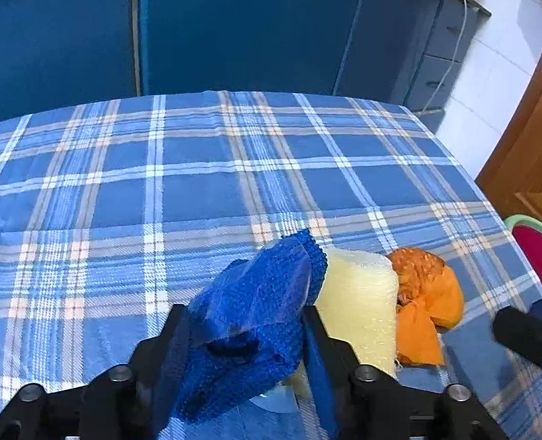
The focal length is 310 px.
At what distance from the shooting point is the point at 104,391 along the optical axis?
0.204 ft

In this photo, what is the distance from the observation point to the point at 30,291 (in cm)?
13.9

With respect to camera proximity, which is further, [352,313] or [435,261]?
[435,261]

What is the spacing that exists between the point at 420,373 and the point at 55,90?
0.53 m

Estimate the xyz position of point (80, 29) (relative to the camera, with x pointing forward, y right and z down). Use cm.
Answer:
(32.0, -25.6, -27.0)

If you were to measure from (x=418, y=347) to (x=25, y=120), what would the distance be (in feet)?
1.29

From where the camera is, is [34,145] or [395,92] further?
[395,92]

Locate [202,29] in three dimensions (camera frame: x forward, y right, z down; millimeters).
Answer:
(433, -104, -309)

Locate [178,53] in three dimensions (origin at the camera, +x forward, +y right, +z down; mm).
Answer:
(443, -143, -271)

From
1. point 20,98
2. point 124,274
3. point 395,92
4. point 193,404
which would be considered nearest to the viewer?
point 193,404

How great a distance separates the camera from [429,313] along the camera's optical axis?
0.515ft

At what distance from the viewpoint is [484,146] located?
109.7 centimetres

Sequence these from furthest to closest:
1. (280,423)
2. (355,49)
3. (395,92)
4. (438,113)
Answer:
(438,113), (395,92), (355,49), (280,423)

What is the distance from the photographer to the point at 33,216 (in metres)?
0.17

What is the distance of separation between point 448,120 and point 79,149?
4.631 feet

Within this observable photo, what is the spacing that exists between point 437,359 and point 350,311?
6.6 centimetres

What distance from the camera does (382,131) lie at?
313 millimetres

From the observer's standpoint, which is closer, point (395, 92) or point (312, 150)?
point (312, 150)

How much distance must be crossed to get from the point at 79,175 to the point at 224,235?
0.12 m

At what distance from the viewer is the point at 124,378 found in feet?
0.23

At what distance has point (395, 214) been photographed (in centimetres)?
22.7

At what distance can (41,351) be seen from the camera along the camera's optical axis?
0.391 ft

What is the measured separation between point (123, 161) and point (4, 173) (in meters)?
0.11
